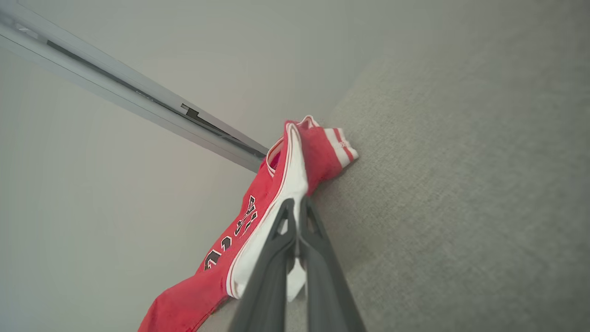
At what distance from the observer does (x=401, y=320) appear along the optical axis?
114 millimetres

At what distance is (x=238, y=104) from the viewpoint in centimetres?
46.5

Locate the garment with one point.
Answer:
(323, 147)

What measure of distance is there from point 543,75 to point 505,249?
0.335 feet

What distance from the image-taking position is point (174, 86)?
42.8 cm

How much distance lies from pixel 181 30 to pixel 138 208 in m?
0.404

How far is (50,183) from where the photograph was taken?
0.455 metres

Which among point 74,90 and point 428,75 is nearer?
point 428,75

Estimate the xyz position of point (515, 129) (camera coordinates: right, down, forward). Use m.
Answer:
(0.120, -0.019, 0.119)

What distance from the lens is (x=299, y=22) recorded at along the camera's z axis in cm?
40.5

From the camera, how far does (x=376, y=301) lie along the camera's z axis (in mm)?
130

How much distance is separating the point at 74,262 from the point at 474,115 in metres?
0.848

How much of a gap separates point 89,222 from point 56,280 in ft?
0.772

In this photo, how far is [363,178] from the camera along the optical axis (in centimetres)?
19.7

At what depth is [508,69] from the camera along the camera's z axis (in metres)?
0.139

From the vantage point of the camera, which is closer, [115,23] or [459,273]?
[459,273]

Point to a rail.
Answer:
(138, 97)

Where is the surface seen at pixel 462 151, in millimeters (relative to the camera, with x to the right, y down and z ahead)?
(104, -8, 137)

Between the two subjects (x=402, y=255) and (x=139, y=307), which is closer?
(x=402, y=255)
